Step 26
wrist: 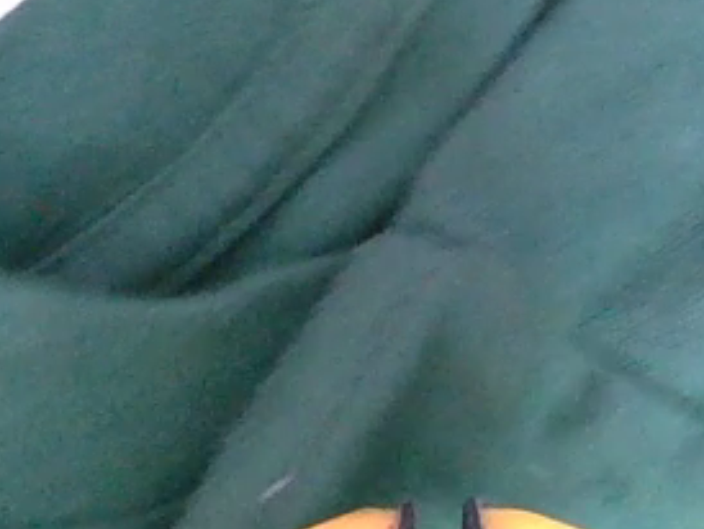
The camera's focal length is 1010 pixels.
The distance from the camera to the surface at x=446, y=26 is 116 mm.
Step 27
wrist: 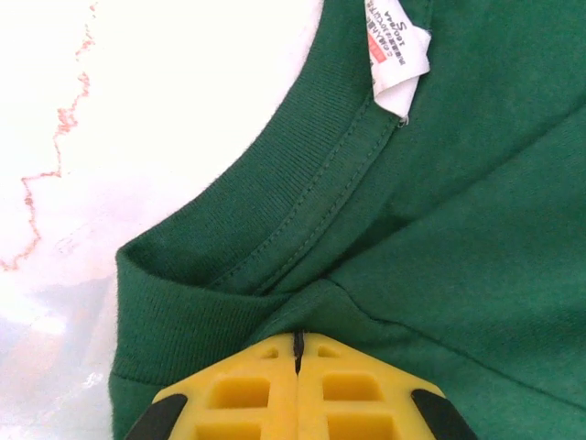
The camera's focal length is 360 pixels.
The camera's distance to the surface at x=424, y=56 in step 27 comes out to 98 mm.
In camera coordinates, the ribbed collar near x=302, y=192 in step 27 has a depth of 98 mm.
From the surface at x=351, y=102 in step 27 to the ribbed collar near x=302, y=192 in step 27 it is 29 mm.
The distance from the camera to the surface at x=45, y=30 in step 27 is 106 mm.
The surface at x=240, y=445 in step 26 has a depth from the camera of 123 mm.
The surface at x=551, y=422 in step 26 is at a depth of 124 mm.
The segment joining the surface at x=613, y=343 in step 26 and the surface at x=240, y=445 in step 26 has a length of 46 mm.
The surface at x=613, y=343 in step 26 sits 122 mm from the camera.
